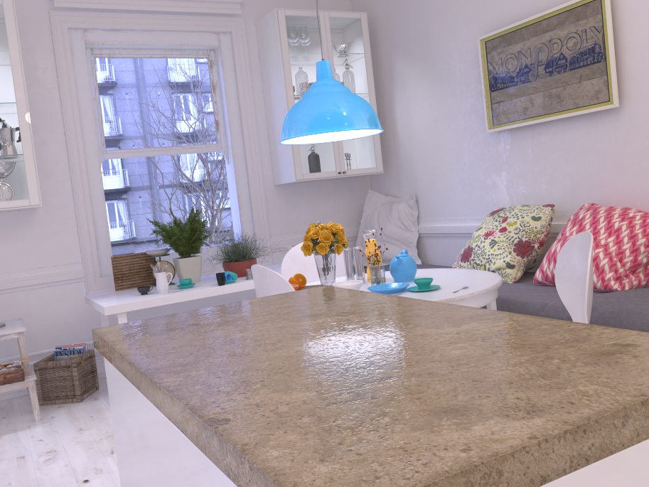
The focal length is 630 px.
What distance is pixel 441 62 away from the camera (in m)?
4.60

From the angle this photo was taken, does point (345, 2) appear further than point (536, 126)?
Yes

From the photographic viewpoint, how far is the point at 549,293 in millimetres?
3224

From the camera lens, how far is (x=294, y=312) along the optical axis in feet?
4.76

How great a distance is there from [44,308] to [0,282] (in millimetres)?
332

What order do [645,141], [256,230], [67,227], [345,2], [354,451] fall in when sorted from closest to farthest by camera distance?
[354,451] < [645,141] < [67,227] < [256,230] < [345,2]

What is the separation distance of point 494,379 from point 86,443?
286cm

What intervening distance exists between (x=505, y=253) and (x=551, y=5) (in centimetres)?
148

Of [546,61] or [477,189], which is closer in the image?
[546,61]

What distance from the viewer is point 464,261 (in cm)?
393

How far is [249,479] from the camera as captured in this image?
2.12 feet

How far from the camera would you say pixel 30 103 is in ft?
14.0

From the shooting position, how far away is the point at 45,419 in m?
3.63

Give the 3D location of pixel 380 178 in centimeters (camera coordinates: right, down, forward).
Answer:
(49, -56, 547)

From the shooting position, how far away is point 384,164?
17.7 ft

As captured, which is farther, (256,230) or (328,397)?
(256,230)

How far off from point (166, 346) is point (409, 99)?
4.10 meters

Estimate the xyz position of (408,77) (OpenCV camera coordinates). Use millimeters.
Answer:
(659, -1308, 4948)

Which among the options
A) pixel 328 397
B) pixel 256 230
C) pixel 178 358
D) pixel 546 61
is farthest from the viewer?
pixel 256 230

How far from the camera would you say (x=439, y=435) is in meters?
0.65

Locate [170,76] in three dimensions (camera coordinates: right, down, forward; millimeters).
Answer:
(-1197, -1302, 4869)

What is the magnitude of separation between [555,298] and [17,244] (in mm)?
3407

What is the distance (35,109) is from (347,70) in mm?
2329
